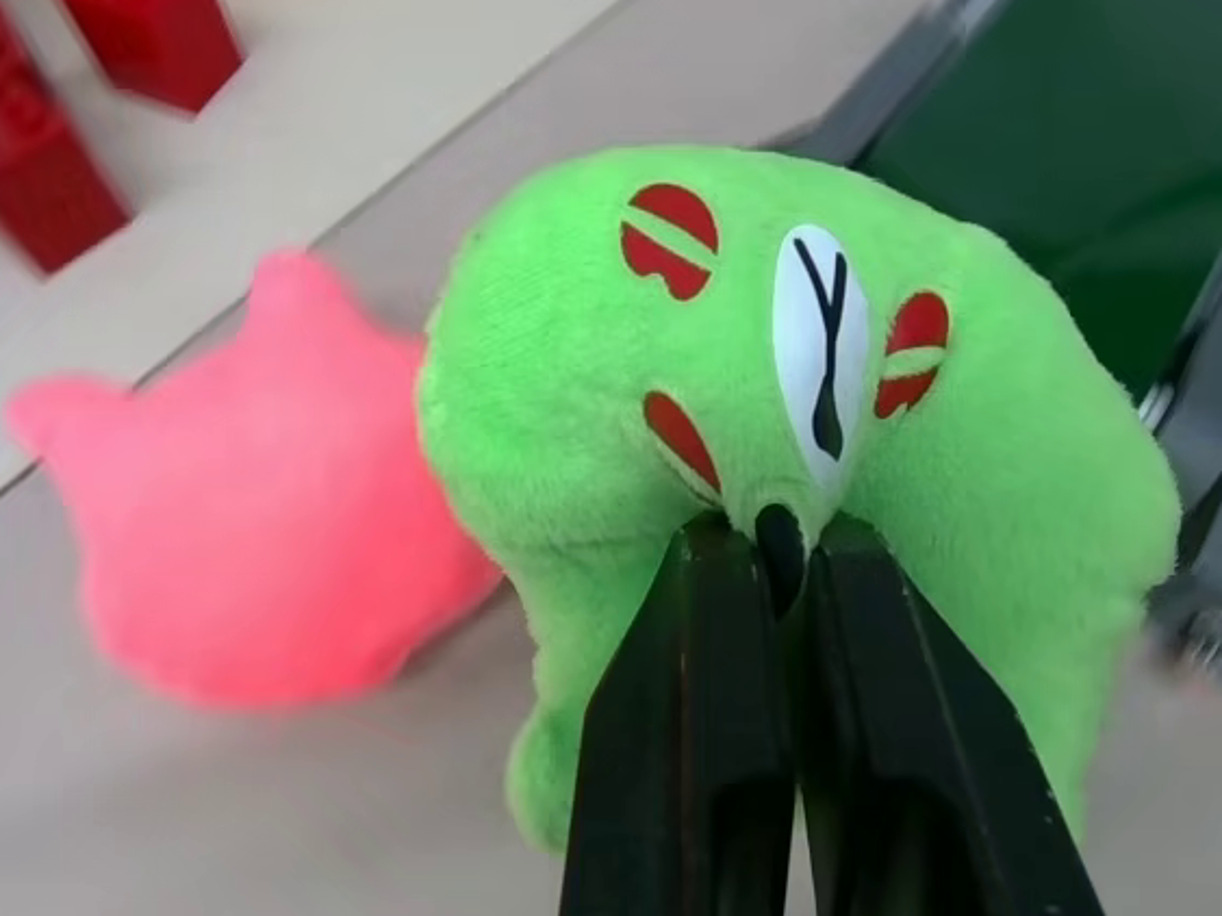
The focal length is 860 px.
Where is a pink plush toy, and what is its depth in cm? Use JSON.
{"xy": [235, 504], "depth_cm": 16.4}
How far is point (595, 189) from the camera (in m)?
0.098
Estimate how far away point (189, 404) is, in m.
0.170
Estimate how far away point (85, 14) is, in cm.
24.3
